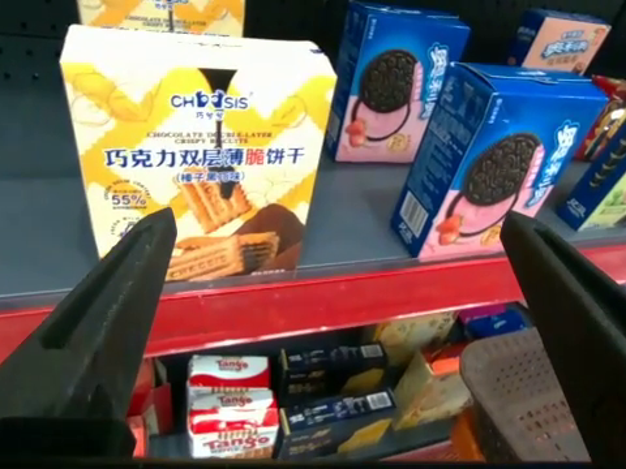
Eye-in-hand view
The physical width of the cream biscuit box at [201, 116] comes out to 11.5 cm.
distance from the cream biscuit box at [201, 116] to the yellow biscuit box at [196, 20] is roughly 16.5 cm
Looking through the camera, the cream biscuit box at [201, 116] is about 19.6 cm away.
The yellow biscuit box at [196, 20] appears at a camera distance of 31.7 cm.
